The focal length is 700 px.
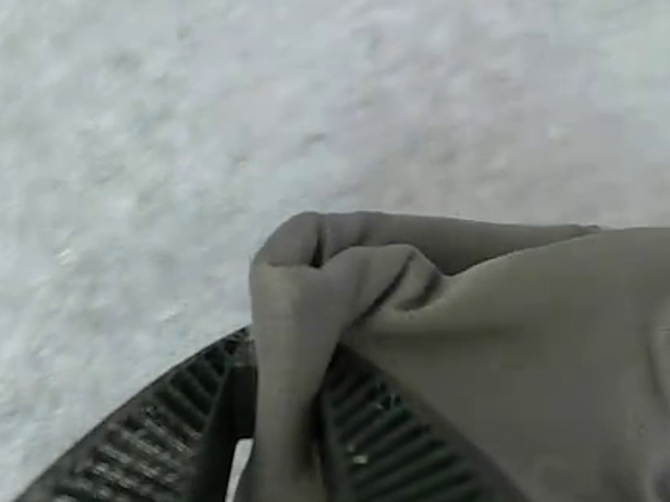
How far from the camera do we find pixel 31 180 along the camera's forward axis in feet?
0.725

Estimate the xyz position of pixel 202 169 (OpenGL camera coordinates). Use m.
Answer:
(-0.045, 0.028, -0.237)

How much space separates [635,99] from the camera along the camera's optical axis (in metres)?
0.287

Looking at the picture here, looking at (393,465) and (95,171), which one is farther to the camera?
(95,171)

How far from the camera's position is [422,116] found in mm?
260

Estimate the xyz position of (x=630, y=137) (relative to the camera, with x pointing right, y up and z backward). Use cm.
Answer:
(11.8, 4.6, -28.6)

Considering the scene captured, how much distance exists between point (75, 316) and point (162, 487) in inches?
5.81

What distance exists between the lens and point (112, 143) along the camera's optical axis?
228 mm

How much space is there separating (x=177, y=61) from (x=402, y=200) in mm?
93

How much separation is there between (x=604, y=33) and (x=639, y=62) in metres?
0.020

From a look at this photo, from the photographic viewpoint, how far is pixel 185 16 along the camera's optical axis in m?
0.236

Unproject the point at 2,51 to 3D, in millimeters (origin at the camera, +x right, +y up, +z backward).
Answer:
(-106, 63, -219)

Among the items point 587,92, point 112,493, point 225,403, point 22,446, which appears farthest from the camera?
point 587,92

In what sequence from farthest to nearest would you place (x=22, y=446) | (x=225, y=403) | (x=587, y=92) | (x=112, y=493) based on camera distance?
1. (x=587, y=92)
2. (x=22, y=446)
3. (x=225, y=403)
4. (x=112, y=493)

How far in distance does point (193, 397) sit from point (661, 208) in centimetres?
23.9

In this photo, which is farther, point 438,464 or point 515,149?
point 515,149

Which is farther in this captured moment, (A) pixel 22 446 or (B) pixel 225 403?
(A) pixel 22 446

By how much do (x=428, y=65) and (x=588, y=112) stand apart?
69 mm

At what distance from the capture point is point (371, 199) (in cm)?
25.4

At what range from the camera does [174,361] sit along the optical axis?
9.15 inches

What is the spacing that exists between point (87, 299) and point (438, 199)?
12.8cm

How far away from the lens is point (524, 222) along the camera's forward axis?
271 millimetres

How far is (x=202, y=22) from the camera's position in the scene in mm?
238
